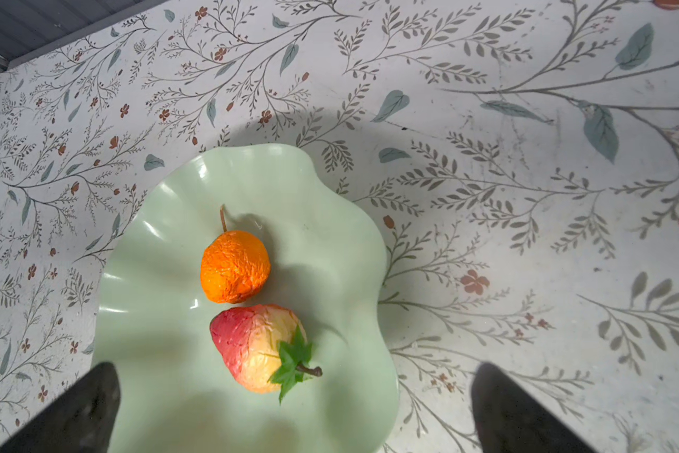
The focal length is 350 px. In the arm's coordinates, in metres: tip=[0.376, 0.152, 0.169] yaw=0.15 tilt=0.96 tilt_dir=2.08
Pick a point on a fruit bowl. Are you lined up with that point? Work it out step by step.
Fruit bowl: at (207, 442)
Where the gripper would land if lowered vertically: (382, 364)
Error right in the image ≈ -0.133 m
Error up in the image ≈ -0.049 m
Image right, in the arm's axes = (cos(yaw), sin(yaw)) = (cos(0.15), sin(0.15)) = (0.989, 0.149)
Image up, in the arm's axes = (-sin(yaw), cos(yaw)) = (-0.149, 0.989)
Move = error right × image right + error up × image up = -0.133 × (0.989, 0.149) + (-0.049) × (-0.149, 0.989) = (-0.124, -0.068) m
Target = tip + move = (0.376, 0.152) + (-0.124, -0.068) = (0.252, 0.084) m
Length of the move = √((-0.124)² + (-0.068)²) = 0.141 m
Lined up (within 0.02 m)? 0.141 ≥ 0.02, so no
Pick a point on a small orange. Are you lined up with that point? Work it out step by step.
Small orange: at (236, 258)
Where the gripper would land if lowered vertically: (382, 364)
Error right in the image ≈ -0.099 m
Error up in the image ≈ 0.061 m
Image right, in the arm's axes = (cos(yaw), sin(yaw)) = (cos(0.15), sin(0.15)) = (0.989, 0.149)
Image up, in the arm's axes = (-sin(yaw), cos(yaw)) = (-0.149, 0.989)
Move = error right × image right + error up × image up = -0.099 × (0.989, 0.149) + 0.061 × (-0.149, 0.989) = (-0.107, 0.046) m
Target = tip + move = (0.376, 0.152) + (-0.107, 0.046) = (0.269, 0.198) m
Length of the move = √((-0.107)² + 0.046²) = 0.116 m
Lined up (within 0.02 m)? 0.116 ≥ 0.02, so no
